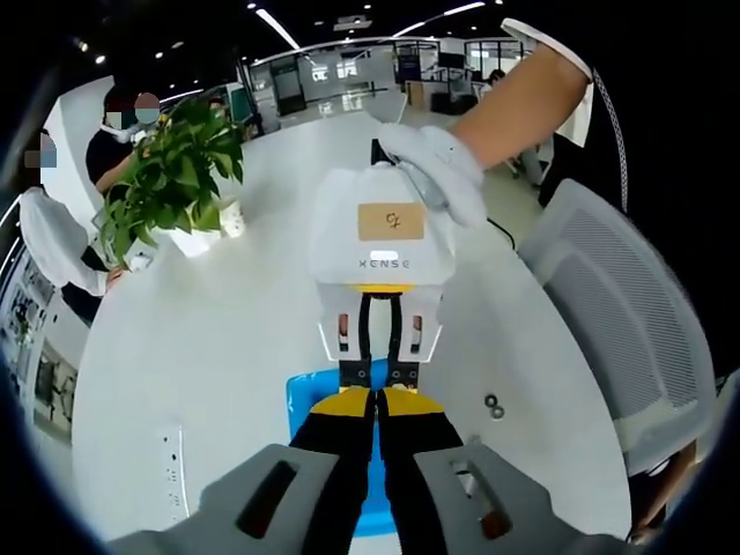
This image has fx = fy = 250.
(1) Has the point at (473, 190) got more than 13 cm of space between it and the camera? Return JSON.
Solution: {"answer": false}
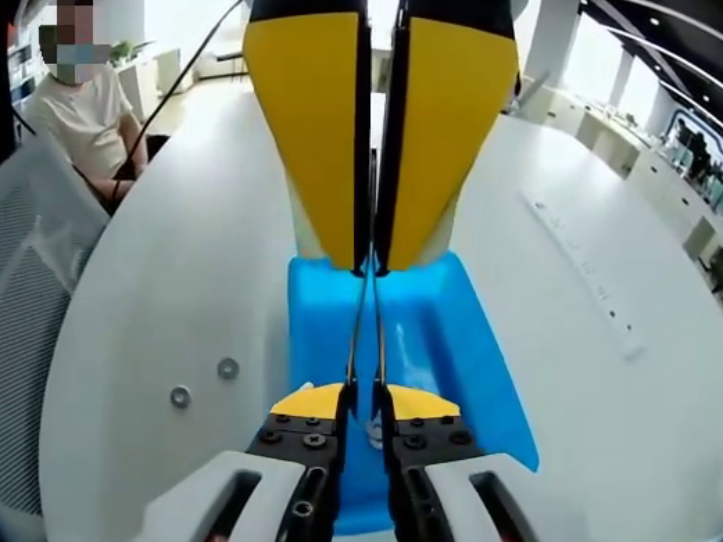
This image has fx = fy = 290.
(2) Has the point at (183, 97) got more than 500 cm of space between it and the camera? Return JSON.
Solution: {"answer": false}
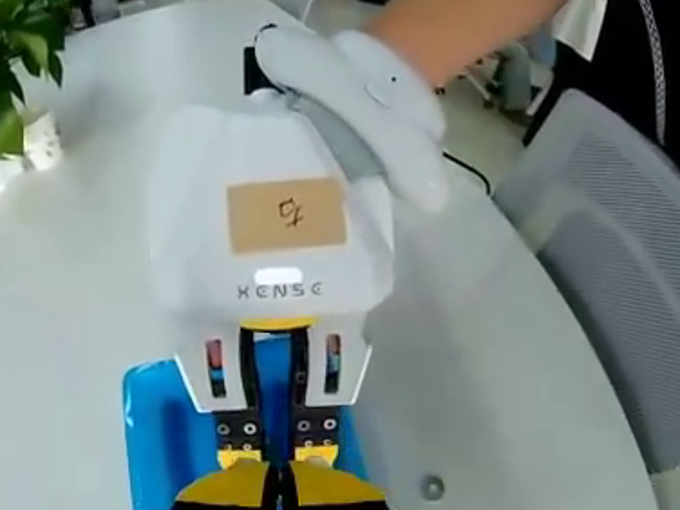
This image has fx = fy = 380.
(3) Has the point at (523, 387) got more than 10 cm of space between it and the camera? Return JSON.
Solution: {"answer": true}
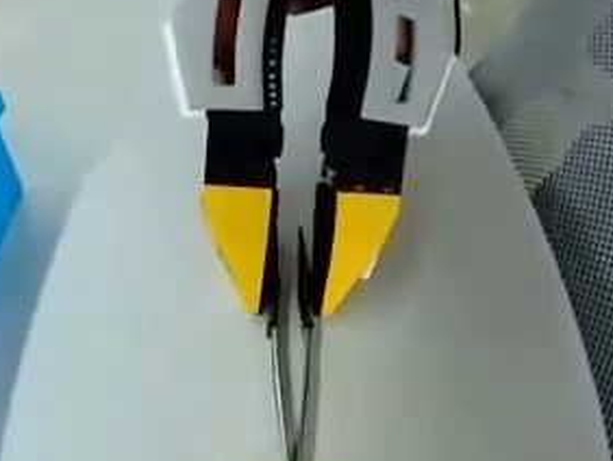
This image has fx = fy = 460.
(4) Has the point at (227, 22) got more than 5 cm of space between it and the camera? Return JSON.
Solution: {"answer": true}
